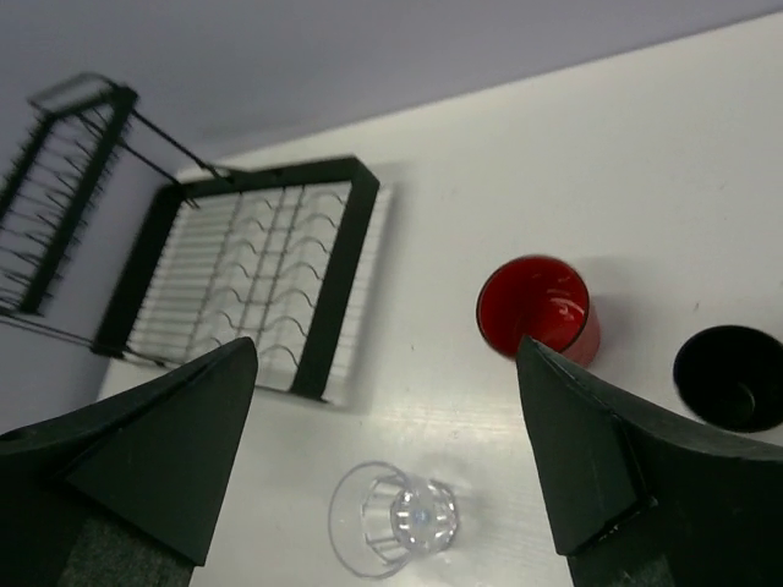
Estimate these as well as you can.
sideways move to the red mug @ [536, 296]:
right: 127 mm
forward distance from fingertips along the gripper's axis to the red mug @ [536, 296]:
195 mm
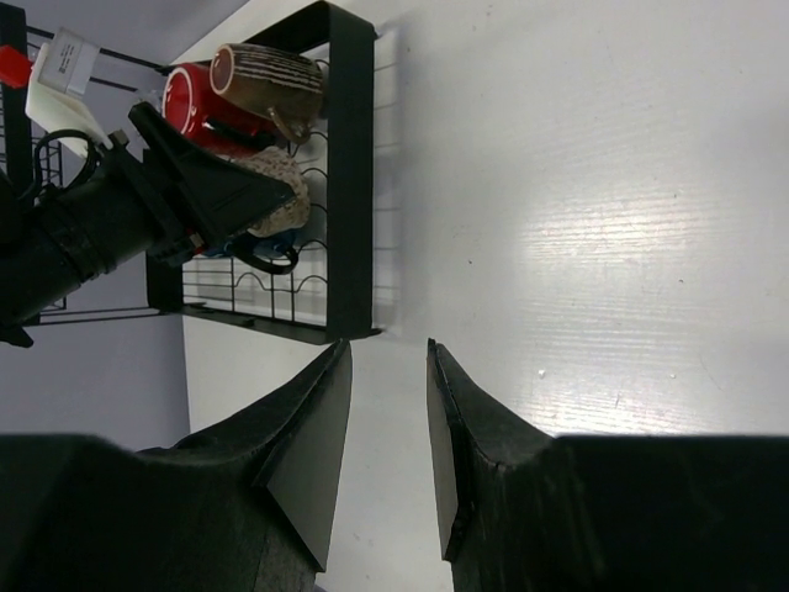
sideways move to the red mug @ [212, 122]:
left: 181 mm
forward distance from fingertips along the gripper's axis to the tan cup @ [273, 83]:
330 mm
